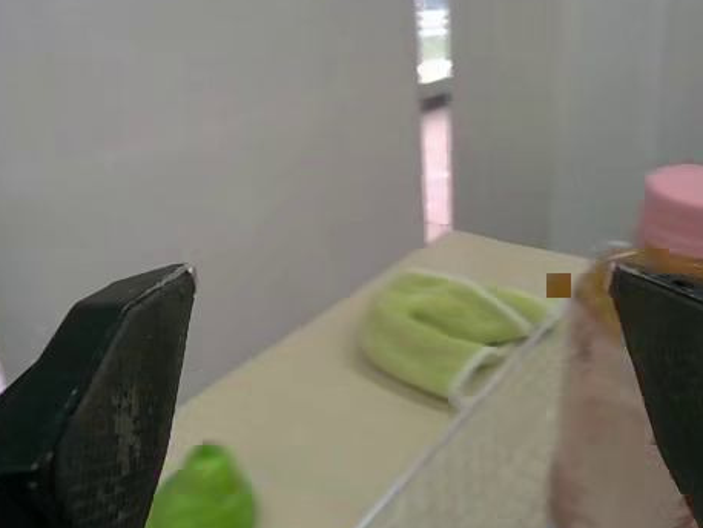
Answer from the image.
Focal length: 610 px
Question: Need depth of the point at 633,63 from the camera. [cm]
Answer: 81.0 cm.

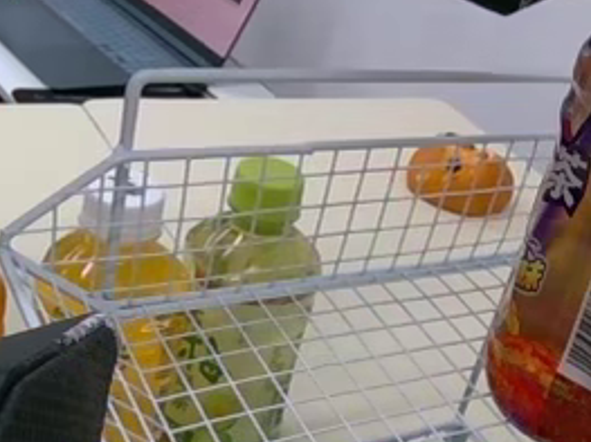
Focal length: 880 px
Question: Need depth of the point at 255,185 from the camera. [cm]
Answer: 39.1 cm.

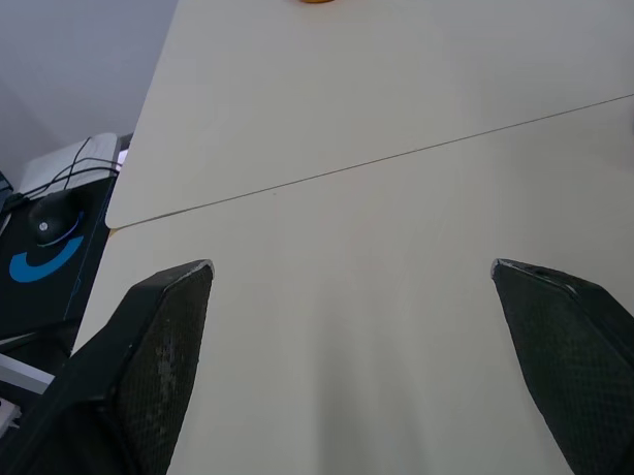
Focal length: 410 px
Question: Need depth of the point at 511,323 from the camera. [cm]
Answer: 9.3 cm.

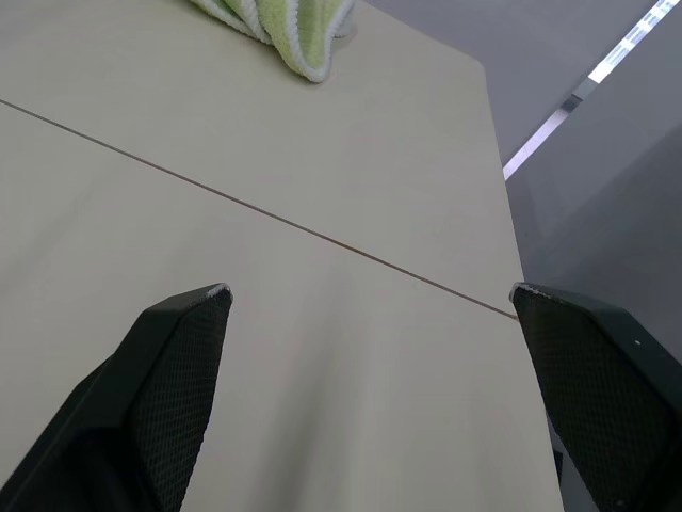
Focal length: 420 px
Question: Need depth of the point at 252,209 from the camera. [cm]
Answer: 24.1 cm.

